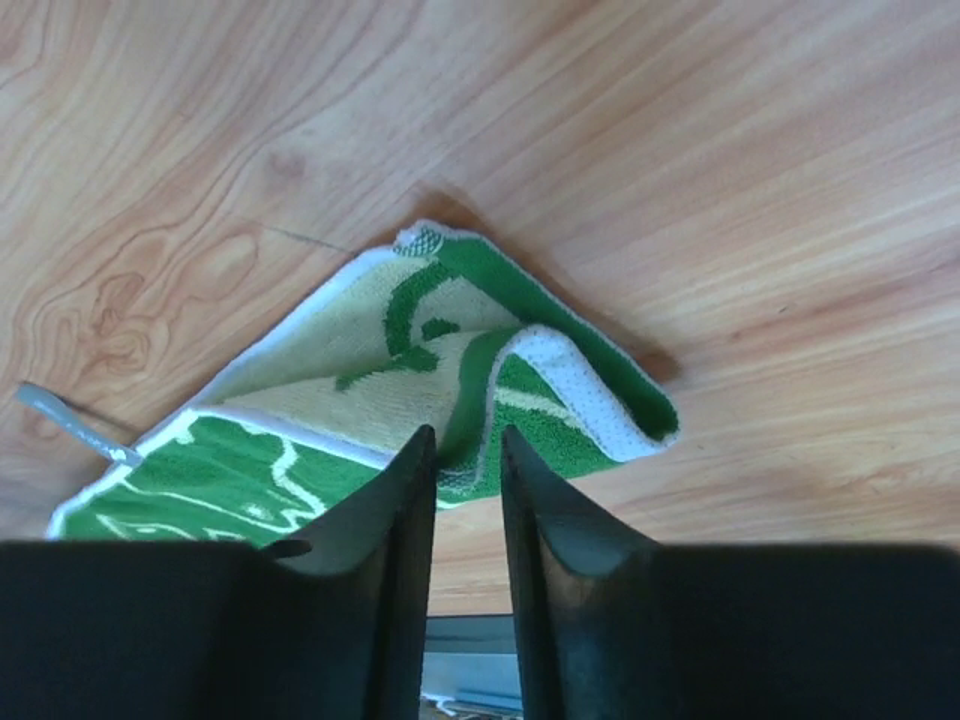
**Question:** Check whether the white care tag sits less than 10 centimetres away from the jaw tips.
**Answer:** No

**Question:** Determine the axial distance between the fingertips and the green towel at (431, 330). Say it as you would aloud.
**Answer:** Four centimetres

